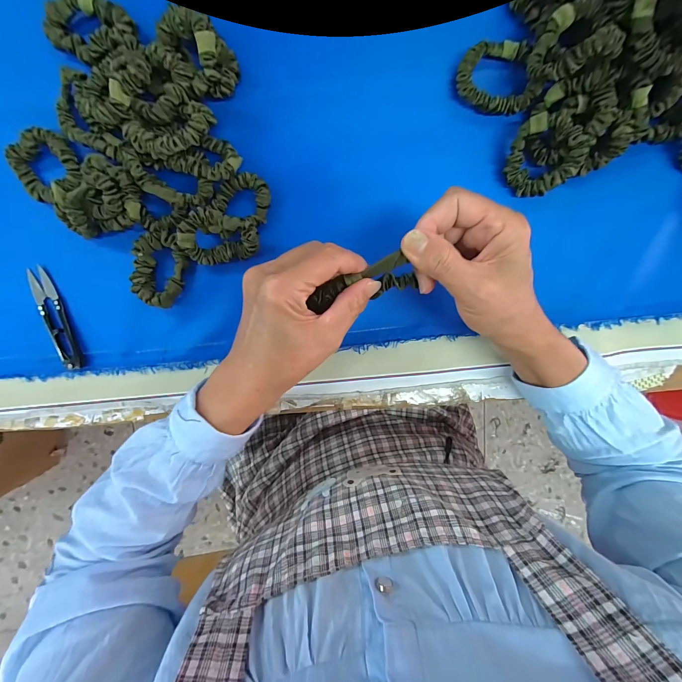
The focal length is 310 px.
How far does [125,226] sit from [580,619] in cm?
42.1

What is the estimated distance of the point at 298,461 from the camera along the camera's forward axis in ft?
1.298

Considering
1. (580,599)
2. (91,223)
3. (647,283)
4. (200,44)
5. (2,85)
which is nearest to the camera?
(580,599)

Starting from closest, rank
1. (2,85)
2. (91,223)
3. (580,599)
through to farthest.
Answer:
(580,599) → (91,223) → (2,85)

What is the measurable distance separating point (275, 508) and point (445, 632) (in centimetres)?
24.5

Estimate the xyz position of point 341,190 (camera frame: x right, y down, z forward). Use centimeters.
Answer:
(0.0, -17.2, 35.5)

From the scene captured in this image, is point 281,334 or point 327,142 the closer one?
point 281,334

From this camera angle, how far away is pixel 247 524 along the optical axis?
1.301 feet

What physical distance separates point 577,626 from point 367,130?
1.373ft

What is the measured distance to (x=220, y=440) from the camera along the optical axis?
0.757ft

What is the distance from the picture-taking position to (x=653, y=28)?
227 millimetres

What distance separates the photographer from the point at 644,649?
145mm

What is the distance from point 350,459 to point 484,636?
21.2 centimetres

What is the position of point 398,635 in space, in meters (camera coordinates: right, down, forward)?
(0.032, 0.163, 0.172)

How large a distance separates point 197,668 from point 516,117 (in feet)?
1.564

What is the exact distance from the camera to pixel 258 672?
17.2cm

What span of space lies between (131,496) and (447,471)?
10.39 inches

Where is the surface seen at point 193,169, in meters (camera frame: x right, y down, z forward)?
(-0.129, -0.149, 0.272)

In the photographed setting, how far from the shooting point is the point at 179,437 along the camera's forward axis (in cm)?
23.2

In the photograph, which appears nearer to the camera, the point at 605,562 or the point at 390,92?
the point at 605,562

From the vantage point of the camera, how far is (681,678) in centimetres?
13.5

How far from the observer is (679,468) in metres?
0.259

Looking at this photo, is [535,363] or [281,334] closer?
[281,334]
